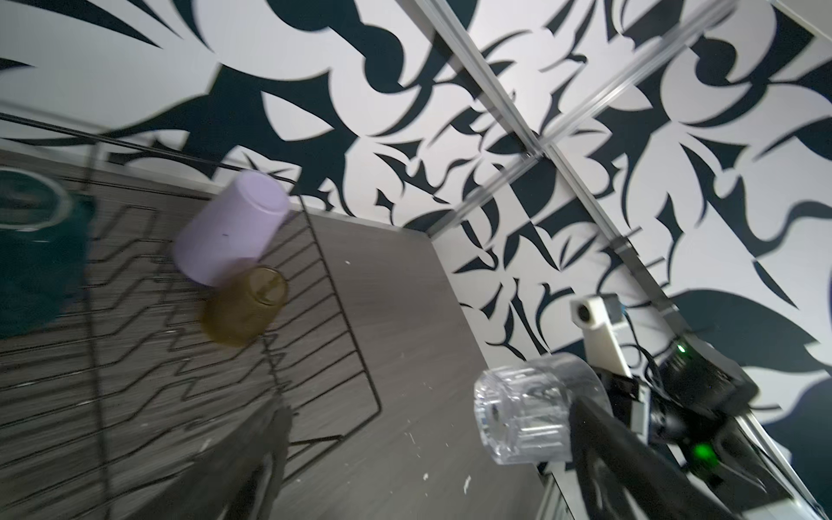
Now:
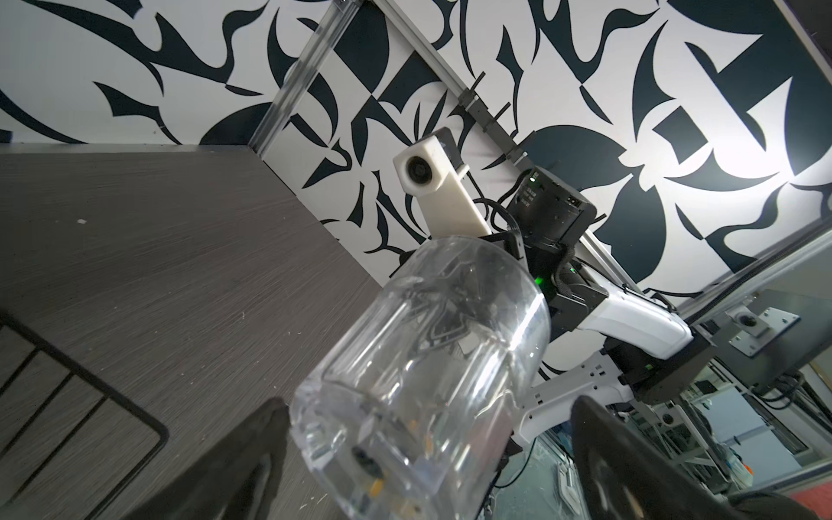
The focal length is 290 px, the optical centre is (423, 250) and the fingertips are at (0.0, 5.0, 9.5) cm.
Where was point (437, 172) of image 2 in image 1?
[593, 318]
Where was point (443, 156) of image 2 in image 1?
[602, 311]
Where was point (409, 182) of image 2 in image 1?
[577, 318]
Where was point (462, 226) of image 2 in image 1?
[607, 362]
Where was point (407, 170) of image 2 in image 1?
[577, 311]
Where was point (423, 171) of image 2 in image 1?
[585, 314]
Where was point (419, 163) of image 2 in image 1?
[584, 309]
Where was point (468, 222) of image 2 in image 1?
[613, 362]
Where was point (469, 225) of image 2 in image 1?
[612, 364]
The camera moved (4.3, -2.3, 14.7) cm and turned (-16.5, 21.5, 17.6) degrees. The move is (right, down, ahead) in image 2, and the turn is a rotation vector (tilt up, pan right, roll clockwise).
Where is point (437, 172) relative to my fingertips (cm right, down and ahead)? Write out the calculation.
Match in image 1: (593, 318)
Lens distortion: small
Without the rotation = (593, 318) rotated by (16.5, -21.5, -17.6) degrees = (467, 199)
Disparity in x = 467 − 437 = 30 px
Pixels from centre = 467 − 423 = 44 px
Depth = (focal length × move right − pixels from centre × move ahead) ÷ disparity = (290 × 4.3 − 44 × 14.7) ÷ 30 = (1247 − 646.8) ÷ 30 = 600.2 ÷ 30 = 20.0 cm
Right of the camera ≈ 0.9 cm
Down from the camera ≈ -5.1 cm
From the fingertips = (right, down, depth) − fingertips = (0.9, -5.1, 20.0) − (0.0, 5.0, 9.5) = (0.9, -10.1, 10.5) cm
Would the fingertips close on that exact spot? no
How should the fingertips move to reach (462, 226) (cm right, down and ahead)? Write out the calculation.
Match in image 1: (607, 362)
Lens distortion: small, but non-square pixels can throw off triangulation
Depth ≈ 22.2 cm
Right of the camera ≈ 2.9 cm
Down from the camera ≈ -1.7 cm
From the fingertips = (right, down, depth) − fingertips = (2.9, -1.7, 22.2) − (0.0, 5.0, 9.5) = (2.9, -6.7, 12.7) cm
Would the fingertips close on that exact spot? no
